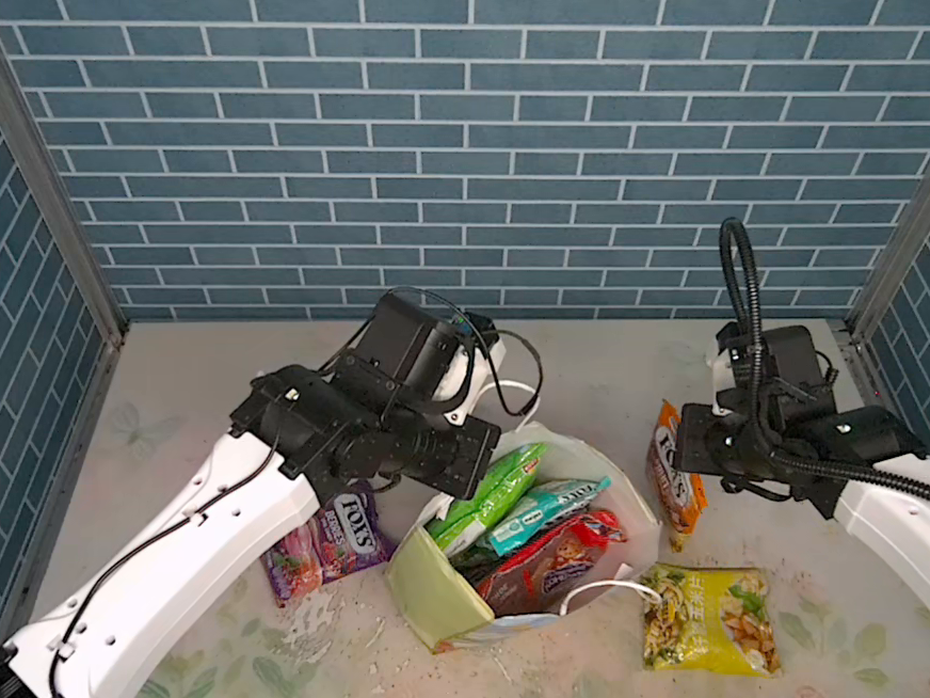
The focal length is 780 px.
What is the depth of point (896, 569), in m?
0.542
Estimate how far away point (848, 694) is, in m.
0.880
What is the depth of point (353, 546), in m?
0.954
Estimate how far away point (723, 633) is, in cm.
88.7
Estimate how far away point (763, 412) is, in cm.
61.4
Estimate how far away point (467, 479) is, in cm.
63.1
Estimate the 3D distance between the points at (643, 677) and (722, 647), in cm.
9.4
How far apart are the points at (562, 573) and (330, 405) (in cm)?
45.8
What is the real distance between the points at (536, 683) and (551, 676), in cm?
1.9
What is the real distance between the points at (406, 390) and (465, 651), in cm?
46.4
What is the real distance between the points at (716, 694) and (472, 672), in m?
0.272
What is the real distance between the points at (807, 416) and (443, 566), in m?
0.326
